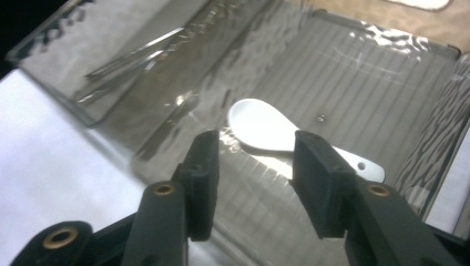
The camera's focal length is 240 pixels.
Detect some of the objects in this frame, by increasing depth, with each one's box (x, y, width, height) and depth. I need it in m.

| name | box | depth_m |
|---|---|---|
| white plastic spoon | [228, 99, 157, 84] | 0.212 |
| clear plastic tray | [112, 1, 348, 264] | 0.224 |
| clear plastic tray | [7, 0, 201, 126] | 0.278 |

